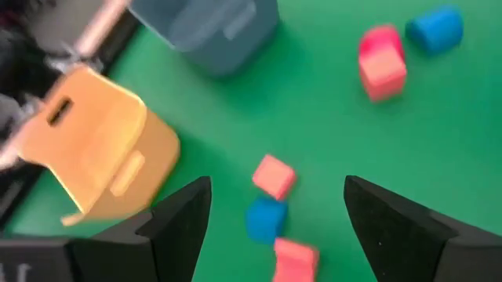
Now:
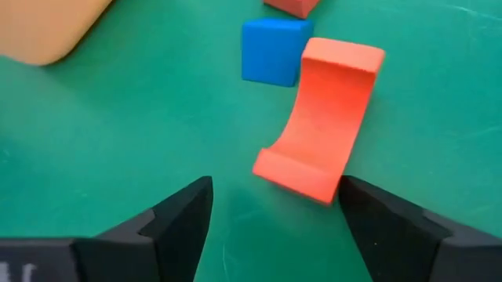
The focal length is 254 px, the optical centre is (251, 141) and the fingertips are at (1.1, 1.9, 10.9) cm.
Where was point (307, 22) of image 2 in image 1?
[281, 205]
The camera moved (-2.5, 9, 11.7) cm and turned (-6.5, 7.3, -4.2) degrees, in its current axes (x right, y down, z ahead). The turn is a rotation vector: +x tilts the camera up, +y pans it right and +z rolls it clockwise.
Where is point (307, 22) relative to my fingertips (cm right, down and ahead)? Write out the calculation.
Same point in image 1: (281, 205)
Lens distortion: small
With the camera's turn undone = (281, 205) rotated by (6.5, -7.3, 4.2) degrees = (245, 176)
Disparity in y = 176 - 22 = 154 px
Pixels from centre = 176 - 141 = 35 px
Depth = (focal length * move down - pixels from centre * move ahead) / disparity = (254 * 9 - 35 * 11.7) / 154 = (2286 - 409.5) / 154 = 1876.5 / 154 = 12.2 cm
Right of the camera = (x - centre x) * depth / focal length = (307 - 251) * 12.2 / 254 = 2.7 cm
Down from the camera = (y - centre y) * depth / focal length = (22 - 141) * 12.2 / 254 = -5.7 cm
Offset = (right, down, depth) - fingertips = (2.7, -5.7, 12.2) - (1.1, 1.9, 10.9) = (1.6, -7.6, 1.3) cm
If I closed now, would that point be between the fingertips? no
